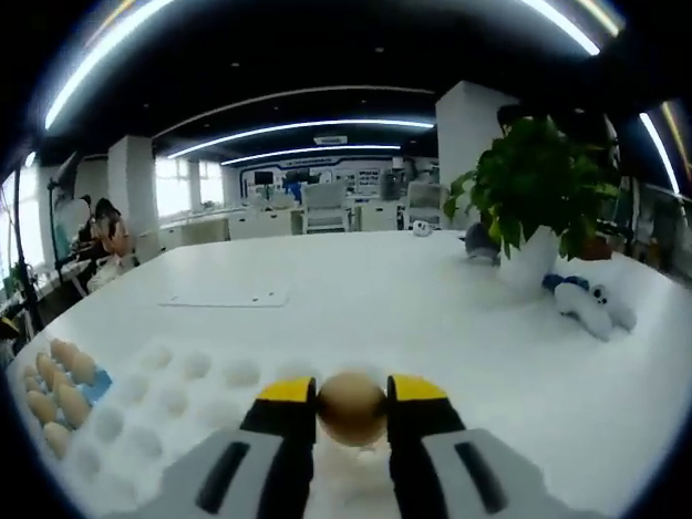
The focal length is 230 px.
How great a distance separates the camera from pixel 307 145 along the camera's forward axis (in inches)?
218.40

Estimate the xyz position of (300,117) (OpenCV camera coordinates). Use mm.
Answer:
(-949, -2940, 4110)

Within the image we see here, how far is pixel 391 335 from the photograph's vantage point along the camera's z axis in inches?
10.66

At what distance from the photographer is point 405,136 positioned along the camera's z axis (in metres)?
5.297

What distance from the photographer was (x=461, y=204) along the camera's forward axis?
2429 millimetres

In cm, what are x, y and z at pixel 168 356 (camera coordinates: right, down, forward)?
(-19.3, 10.3, 18.1)

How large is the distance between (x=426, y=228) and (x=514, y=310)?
581 mm

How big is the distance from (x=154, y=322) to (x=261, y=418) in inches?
15.30

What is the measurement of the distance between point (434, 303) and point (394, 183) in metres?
3.010

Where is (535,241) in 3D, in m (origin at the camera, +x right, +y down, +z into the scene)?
(0.338, -0.036, 0.314)

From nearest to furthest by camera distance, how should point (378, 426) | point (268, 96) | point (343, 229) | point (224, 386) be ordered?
point (378, 426) → point (224, 386) → point (343, 229) → point (268, 96)

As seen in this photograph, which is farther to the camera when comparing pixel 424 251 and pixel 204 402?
pixel 424 251

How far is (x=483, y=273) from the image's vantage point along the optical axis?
17.52 inches

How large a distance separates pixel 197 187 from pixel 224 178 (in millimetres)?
874

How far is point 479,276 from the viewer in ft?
1.418

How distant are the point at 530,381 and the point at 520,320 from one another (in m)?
0.132

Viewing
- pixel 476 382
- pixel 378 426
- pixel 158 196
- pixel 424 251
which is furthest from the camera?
pixel 158 196

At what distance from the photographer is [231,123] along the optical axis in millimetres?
3762

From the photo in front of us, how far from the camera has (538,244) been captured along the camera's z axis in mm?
312

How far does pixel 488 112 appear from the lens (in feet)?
7.055

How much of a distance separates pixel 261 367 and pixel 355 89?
408.9 cm

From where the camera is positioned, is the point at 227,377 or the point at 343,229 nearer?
the point at 227,377

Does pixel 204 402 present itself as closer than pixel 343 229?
Yes
